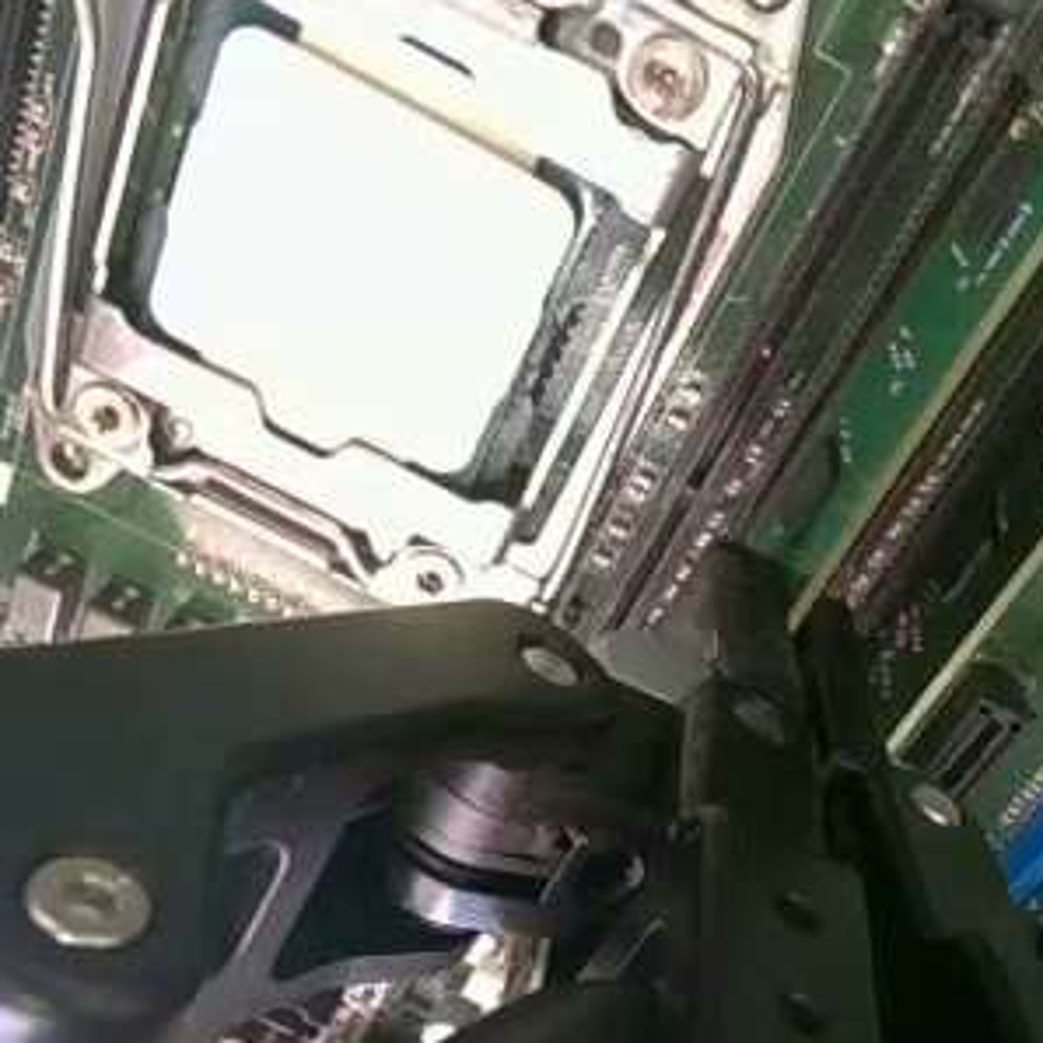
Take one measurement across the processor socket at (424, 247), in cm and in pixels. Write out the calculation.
True span: about 7.2 cm
Edges: (98, 190), (708, 298)
Span in the image = sqrt((708 - 98)^2 + (298 - 190)^2) = 619 px
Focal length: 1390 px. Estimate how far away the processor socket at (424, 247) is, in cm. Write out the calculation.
Depth = focal length * true span / span in the image = 1390 * 7.2 / 619 = 16.2 cm
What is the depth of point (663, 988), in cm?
9.0
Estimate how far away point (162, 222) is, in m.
0.162
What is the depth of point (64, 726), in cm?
8.5
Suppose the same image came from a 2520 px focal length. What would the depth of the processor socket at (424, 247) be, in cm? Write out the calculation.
Depth = focal length * true span / span in the image = 2520 * 7.2 / 619 = 29.3 cm
